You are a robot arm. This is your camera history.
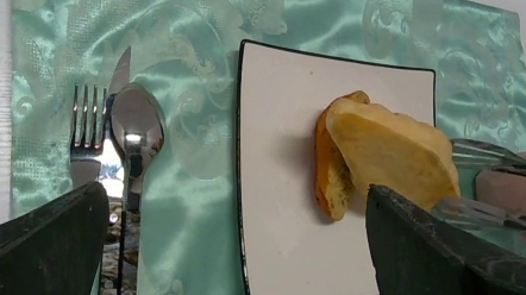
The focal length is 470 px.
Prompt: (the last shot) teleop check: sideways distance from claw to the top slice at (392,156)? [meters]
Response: 0.111 m to the right

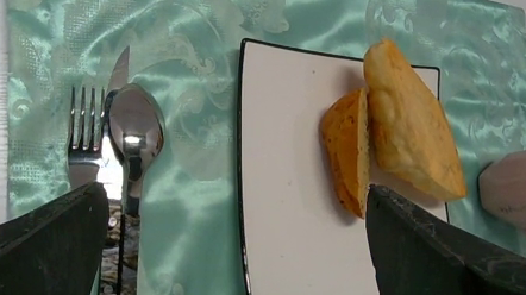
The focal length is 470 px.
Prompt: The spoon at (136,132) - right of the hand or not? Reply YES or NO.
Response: NO

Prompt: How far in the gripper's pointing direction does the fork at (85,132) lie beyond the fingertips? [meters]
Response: around 0.130 m

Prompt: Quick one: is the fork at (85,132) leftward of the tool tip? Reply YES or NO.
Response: YES

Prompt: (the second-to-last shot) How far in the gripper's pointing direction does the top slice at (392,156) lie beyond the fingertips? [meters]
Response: around 0.135 m

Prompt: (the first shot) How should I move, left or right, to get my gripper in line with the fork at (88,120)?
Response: left

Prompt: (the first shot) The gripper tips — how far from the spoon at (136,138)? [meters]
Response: around 0.213 m

